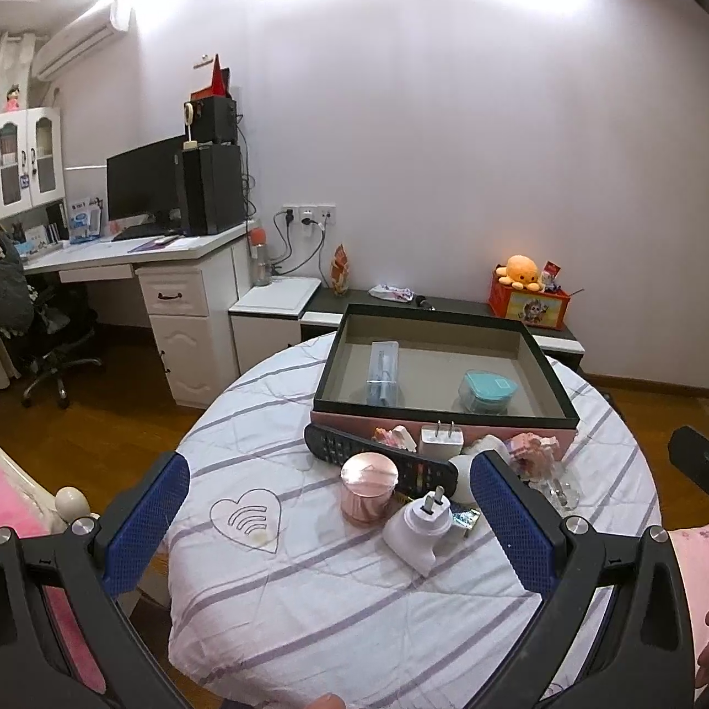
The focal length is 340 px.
From where this photo was taken, how far away is the black remote at (422,473)?
(1) 10 inches (2) 15 inches
Answer: 1
the rose-gold jar at (369,476) broader than 3.1 inches
(1) Yes (2) No
Answer: 2
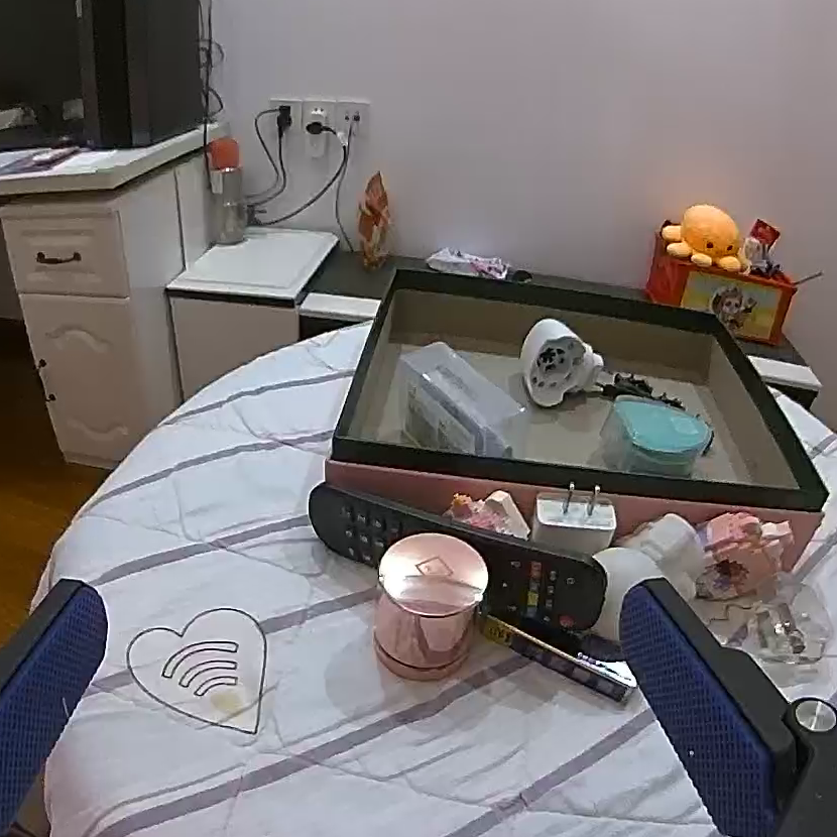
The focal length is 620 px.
From where this photo was taken, how far away is the pink round compact at (431,576)?
(1) 15 inches (2) 10 inches (3) 6 inches (4) 23 inches
Answer: 2
the pink round compact at (431,576) broader than 0.76 inches
(1) No (2) Yes
Answer: 2
